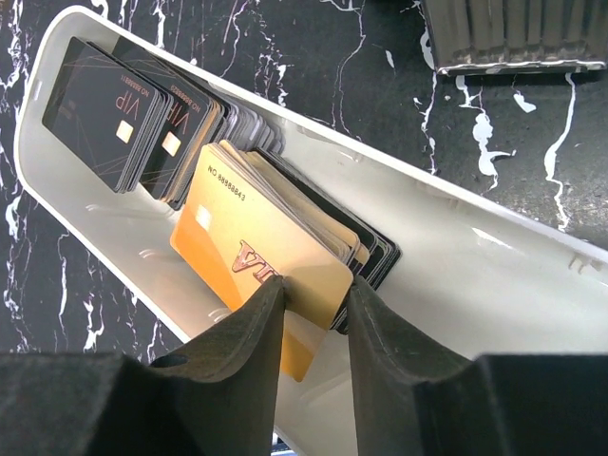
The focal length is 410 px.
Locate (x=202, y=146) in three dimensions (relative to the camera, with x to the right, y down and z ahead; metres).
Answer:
(-0.048, -0.039, 0.200)

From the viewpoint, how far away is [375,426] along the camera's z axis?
0.082 meters

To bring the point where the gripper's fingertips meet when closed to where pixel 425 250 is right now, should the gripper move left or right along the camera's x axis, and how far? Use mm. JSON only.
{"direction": "right", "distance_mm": 59}

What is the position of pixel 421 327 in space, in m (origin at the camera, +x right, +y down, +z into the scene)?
(0.055, 0.047, 0.191)

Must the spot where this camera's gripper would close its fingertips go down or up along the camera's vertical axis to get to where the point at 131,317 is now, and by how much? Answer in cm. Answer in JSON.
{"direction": "down", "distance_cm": 4.7}

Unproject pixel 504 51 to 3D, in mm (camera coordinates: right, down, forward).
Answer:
(82, -72, 165)

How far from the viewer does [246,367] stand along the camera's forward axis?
77 millimetres

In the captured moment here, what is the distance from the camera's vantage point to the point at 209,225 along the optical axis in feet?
0.593

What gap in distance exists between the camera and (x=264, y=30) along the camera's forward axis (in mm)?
252

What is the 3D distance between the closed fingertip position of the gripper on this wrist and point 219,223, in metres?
0.049

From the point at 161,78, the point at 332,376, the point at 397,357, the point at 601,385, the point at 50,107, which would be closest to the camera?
the point at 601,385

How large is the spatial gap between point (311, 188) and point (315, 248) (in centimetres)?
6.4

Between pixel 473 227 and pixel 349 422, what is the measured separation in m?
0.098

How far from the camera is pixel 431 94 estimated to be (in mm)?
196

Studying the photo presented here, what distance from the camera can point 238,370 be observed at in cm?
7.0

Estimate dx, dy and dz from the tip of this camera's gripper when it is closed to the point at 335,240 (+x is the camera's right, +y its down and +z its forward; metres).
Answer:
(0.014, -0.014, 0.010)

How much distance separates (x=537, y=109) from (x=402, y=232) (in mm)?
79

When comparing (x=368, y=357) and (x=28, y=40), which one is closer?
(x=368, y=357)

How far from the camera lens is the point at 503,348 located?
17.2 cm

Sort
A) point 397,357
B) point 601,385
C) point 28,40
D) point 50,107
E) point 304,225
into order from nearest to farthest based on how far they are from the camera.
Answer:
point 601,385 < point 397,357 < point 304,225 < point 50,107 < point 28,40

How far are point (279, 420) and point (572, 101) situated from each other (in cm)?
17.0

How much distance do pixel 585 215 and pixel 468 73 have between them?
0.076m

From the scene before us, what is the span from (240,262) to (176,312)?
0.035 m

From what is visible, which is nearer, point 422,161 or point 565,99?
point 565,99

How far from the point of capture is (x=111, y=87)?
212 millimetres

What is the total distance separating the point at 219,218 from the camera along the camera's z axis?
177 millimetres

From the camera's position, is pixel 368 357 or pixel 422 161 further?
pixel 422 161
